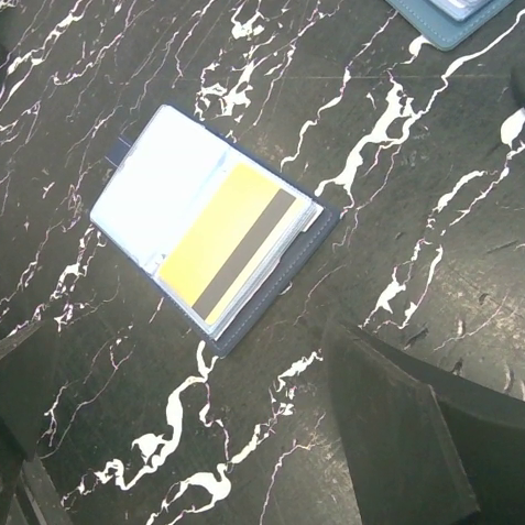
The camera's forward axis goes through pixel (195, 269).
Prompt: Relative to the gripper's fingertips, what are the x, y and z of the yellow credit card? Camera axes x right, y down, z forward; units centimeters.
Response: (3.4, -5.3, 12.5)

